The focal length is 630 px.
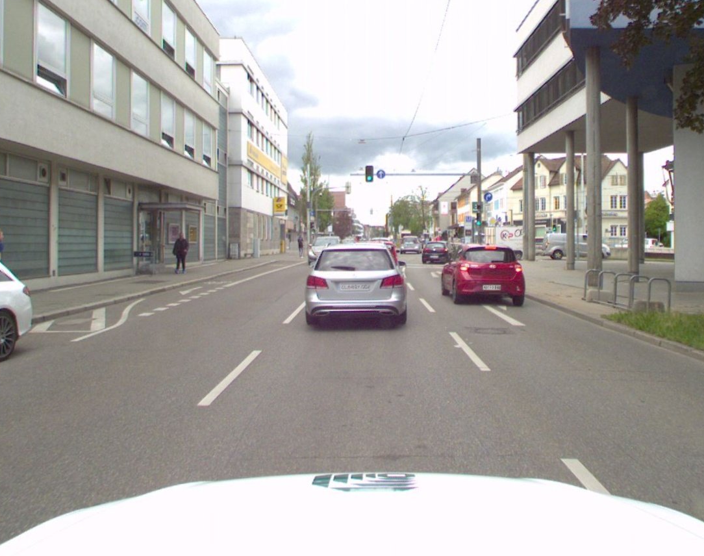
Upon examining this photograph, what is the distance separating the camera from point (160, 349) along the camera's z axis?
9.04 metres

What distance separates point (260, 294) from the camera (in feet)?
58.9

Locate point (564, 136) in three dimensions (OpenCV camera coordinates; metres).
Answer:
(11.32, -7.48, 33.12)

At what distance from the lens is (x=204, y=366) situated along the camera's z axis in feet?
25.7

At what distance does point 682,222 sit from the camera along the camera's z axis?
19576 mm

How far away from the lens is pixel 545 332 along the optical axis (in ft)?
35.0

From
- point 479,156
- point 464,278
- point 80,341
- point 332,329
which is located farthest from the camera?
point 479,156

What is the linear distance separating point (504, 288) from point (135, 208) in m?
16.8

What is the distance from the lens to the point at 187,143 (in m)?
30.2

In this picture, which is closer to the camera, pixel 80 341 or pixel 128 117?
pixel 80 341

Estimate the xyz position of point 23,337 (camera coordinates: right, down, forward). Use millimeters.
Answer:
(-4617, 800, 8914)

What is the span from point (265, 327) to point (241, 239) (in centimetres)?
3238

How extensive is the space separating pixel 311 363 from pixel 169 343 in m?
2.88

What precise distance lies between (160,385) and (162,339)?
3.26m

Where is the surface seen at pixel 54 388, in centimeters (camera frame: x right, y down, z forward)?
(-316, 113, 676)

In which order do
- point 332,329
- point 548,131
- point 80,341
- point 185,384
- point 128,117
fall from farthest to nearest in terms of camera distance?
point 548,131, point 128,117, point 332,329, point 80,341, point 185,384

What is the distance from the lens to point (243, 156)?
43.3 metres

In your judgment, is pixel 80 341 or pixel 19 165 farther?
pixel 19 165

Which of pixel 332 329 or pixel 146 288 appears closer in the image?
pixel 332 329

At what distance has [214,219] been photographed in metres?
39.2

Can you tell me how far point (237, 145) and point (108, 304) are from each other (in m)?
28.7

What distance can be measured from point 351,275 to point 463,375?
3.66 meters

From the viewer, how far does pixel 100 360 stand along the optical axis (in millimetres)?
8410
